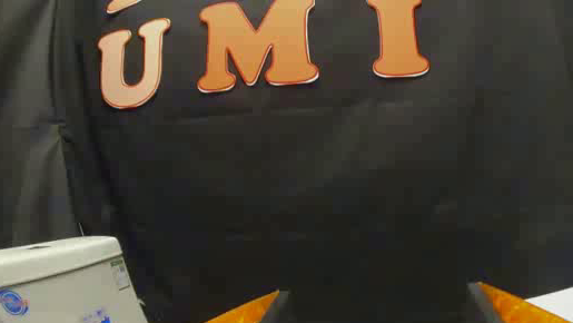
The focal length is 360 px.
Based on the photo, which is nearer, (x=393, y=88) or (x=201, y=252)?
(x=393, y=88)

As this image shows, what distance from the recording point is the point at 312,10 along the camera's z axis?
42.76 inches

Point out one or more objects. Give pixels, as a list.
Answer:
- white tank (56,304)

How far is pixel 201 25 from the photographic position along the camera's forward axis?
1.167 metres

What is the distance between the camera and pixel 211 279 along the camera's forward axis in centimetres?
125.4

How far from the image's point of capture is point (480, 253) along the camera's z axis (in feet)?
3.287

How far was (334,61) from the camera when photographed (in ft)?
3.536

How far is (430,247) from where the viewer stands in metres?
1.044

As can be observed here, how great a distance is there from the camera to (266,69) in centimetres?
112.2

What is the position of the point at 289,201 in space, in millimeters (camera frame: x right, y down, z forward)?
(8, 144, 1142)

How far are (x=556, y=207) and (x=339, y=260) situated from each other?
742mm

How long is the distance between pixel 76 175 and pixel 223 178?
0.668 metres

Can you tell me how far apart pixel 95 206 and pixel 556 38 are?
1.873 metres

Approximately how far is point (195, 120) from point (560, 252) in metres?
1.339

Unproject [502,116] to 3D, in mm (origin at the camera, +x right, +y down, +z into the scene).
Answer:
(662, -158, 958)

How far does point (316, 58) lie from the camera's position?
1089mm
